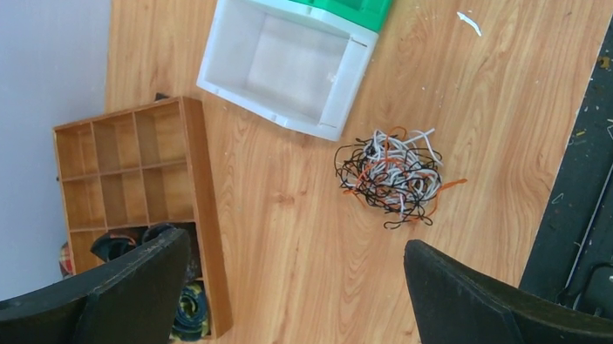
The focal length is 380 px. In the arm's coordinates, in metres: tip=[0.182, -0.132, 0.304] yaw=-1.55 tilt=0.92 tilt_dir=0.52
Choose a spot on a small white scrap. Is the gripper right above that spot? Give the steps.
Small white scrap: at (466, 19)
Spot straight below the gripper: (448, 190)
Error right in the image ≈ 0.010 m
Error up in the image ≈ 0.171 m
Image right, in the arm's axes = (cos(yaw), sin(yaw)) = (cos(-1.55), sin(-1.55)) = (0.021, -1.000)
Image up, in the arm's axes = (-sin(yaw), cos(yaw)) = (1.000, 0.021)
Move = error right × image right + error up × image up = 0.010 × (0.021, -1.000) + 0.171 × (1.000, 0.021) = (0.171, -0.006) m
Target = tip + move = (0.182, -0.132) + (0.171, -0.006) = (0.353, -0.138) m
Length of the move = √(0.171² + (-0.006)²) = 0.171 m
Lined up (within 0.02 m)? 0.171 ≥ 0.02, so no
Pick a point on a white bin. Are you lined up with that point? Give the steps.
White bin: at (286, 57)
Spot straight below the gripper: (448, 190)
Error right in the image ≈ -0.201 m
Error up in the image ≈ 0.159 m
Image right, in the arm's axes = (cos(yaw), sin(yaw)) = (cos(-1.55), sin(-1.55)) = (0.021, -1.000)
Image up, in the arm's axes = (-sin(yaw), cos(yaw)) = (1.000, 0.021)
Move = error right × image right + error up × image up = -0.201 × (0.021, -1.000) + 0.159 × (1.000, 0.021) = (0.155, 0.204) m
Target = tip + move = (0.182, -0.132) + (0.155, 0.204) = (0.337, 0.072) m
Length of the move = √(0.155² + 0.204²) = 0.256 m
Lined up (within 0.02 m)? 0.256 ≥ 0.02, so no
